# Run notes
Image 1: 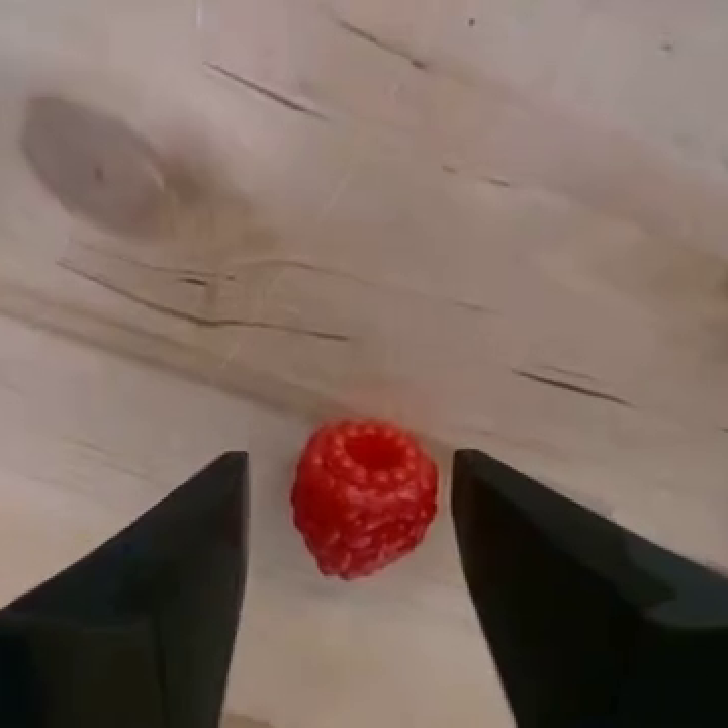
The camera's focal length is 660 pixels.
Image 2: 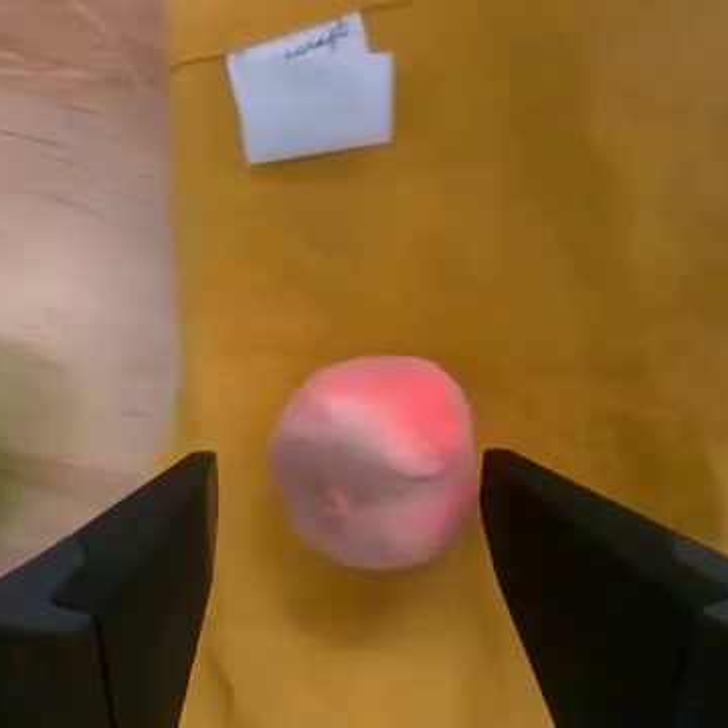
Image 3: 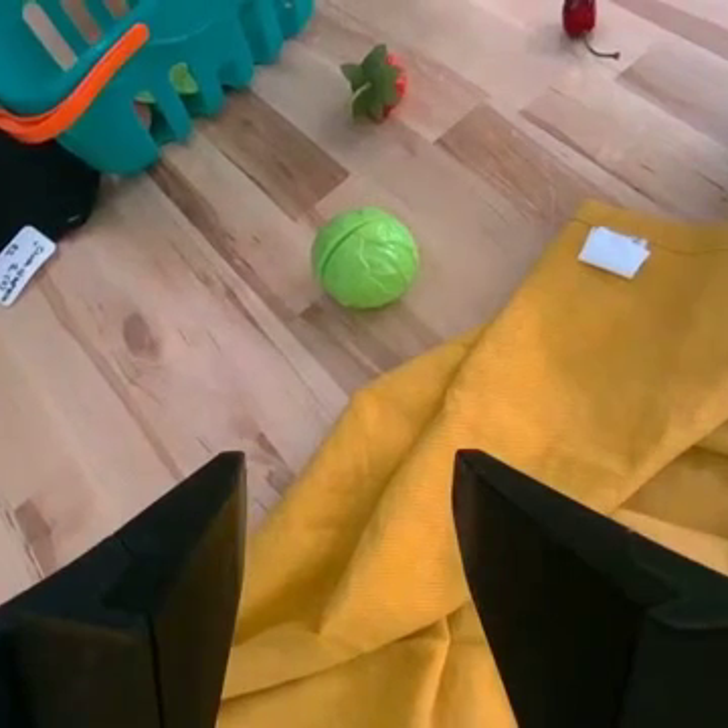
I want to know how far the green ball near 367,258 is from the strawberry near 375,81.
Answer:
12.1 cm.
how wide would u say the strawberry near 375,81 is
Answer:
3.0 cm.
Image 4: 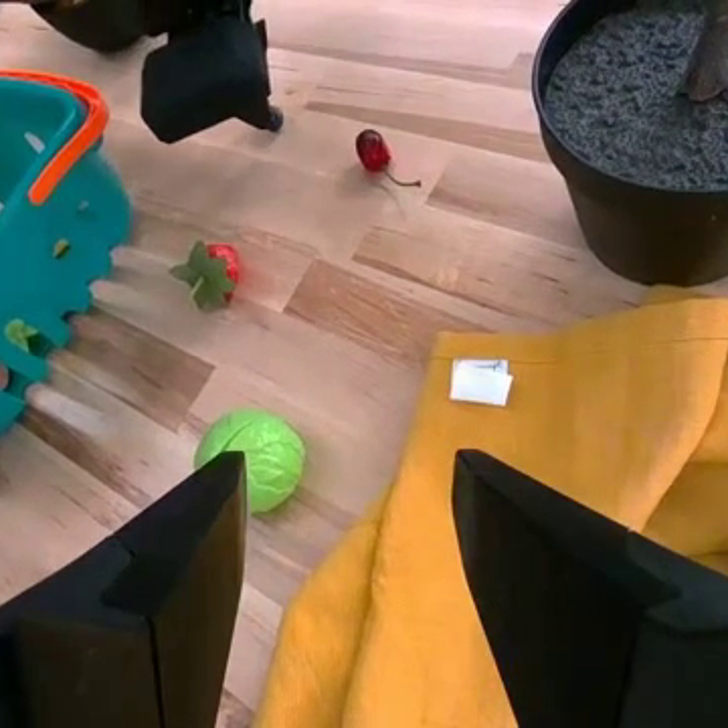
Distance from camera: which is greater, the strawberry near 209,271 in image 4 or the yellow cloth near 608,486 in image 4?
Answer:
The strawberry.
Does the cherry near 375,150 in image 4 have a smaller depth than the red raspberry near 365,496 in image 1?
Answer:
No.
